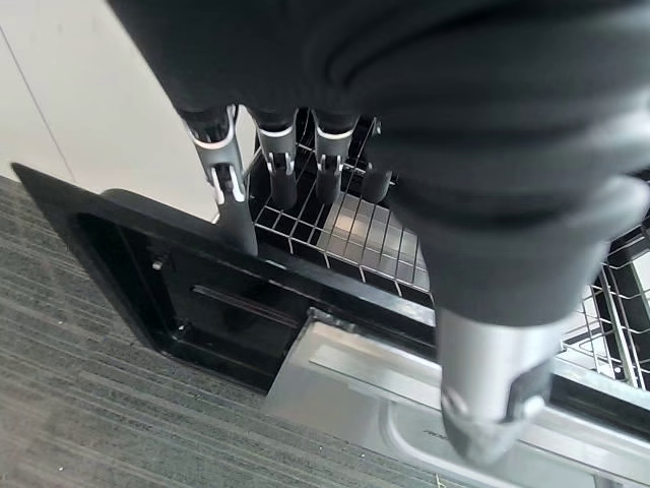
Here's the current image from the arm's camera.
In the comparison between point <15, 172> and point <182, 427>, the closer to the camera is point <15, 172>.
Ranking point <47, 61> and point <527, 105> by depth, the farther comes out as point <47, 61>.
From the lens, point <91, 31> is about 39.6 cm away.
